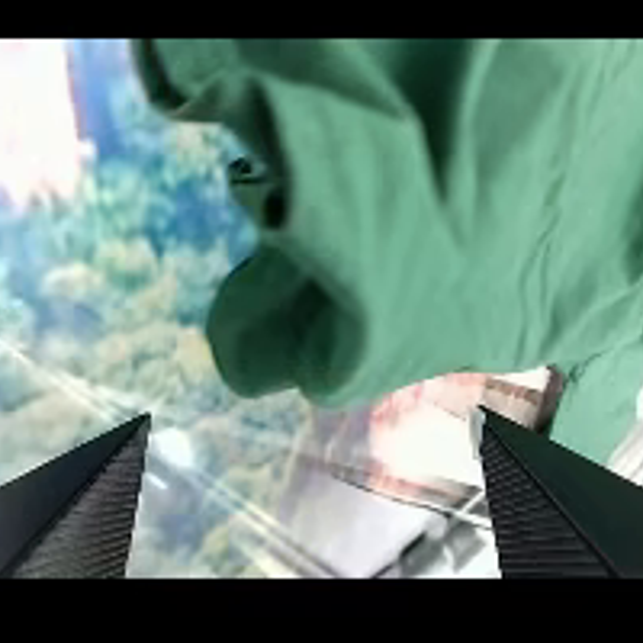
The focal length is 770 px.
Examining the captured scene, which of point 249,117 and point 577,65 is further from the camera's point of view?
point 577,65

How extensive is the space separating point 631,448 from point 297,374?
53.9 cm

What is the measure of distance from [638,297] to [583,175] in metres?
0.134

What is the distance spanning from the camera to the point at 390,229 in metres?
0.267

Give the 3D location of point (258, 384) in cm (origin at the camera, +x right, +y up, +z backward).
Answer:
(-2.3, -2.3, -28.0)

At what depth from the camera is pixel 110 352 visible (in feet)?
0.752

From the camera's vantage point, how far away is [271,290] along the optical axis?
266 mm

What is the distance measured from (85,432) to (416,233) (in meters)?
0.134

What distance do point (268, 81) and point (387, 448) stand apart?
0.733ft

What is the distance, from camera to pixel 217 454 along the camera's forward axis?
0.290 metres

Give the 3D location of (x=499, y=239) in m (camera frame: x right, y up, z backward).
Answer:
(0.080, 0.037, -0.346)

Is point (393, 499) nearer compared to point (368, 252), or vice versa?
point (368, 252)

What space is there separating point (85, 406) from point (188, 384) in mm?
40

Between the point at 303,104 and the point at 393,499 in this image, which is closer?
the point at 303,104

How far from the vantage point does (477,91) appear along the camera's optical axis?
29.3cm

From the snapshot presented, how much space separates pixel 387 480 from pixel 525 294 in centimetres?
11.9

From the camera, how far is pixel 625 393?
0.596 meters

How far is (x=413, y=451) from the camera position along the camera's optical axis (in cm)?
41.2

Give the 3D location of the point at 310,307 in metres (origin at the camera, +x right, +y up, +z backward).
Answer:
(-0.004, 0.005, -0.274)

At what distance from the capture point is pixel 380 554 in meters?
0.433

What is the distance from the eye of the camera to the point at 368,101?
0.240 meters
